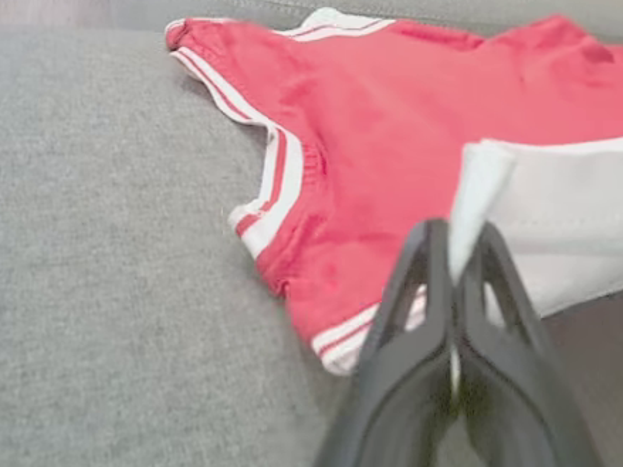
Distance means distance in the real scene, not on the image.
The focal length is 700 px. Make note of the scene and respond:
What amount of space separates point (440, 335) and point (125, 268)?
172 mm

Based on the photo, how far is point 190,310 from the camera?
0.23 meters

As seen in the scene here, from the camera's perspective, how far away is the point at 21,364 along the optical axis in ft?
0.67

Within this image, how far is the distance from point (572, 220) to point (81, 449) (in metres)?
0.14

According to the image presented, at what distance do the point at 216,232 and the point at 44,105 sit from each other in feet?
0.35

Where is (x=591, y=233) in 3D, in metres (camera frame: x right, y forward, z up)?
(0.048, 0.115, 0.000)

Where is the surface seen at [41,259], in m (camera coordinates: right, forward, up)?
(-0.082, 0.235, -0.007)

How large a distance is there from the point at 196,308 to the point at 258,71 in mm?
154

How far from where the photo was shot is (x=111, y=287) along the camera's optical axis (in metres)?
0.23

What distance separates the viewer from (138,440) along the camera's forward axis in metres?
0.19

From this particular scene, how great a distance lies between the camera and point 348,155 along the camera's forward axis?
289mm

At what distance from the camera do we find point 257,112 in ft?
1.03

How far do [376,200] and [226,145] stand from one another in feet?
0.24

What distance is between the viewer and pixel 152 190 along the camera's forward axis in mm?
268

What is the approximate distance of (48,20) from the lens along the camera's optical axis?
1.19 metres

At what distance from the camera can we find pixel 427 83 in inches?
14.24

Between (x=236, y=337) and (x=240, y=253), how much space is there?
37 mm

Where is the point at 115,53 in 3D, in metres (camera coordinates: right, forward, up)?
(-0.097, 0.368, 0.092)
